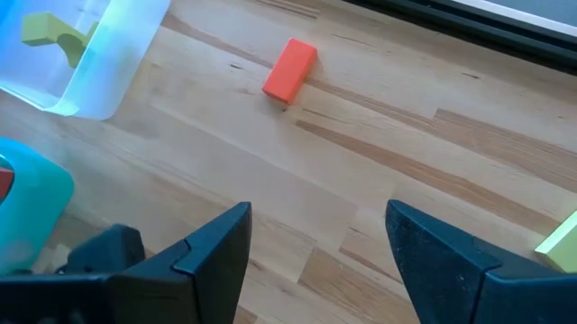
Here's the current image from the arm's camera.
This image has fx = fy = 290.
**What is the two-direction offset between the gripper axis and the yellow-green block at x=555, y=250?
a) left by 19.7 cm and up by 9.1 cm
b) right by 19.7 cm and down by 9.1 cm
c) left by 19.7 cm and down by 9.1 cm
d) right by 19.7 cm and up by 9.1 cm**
b) right by 19.7 cm and down by 9.1 cm

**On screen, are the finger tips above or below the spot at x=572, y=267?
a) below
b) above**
b) above

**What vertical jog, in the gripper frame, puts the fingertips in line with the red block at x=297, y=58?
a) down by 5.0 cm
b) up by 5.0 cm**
b) up by 5.0 cm

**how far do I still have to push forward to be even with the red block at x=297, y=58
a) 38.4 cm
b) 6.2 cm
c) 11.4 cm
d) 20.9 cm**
d) 20.9 cm

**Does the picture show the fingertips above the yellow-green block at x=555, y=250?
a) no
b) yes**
b) yes

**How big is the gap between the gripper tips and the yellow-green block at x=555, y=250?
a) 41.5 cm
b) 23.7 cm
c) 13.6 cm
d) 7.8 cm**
b) 23.7 cm

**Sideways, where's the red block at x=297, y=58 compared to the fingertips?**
left by 0.7 cm

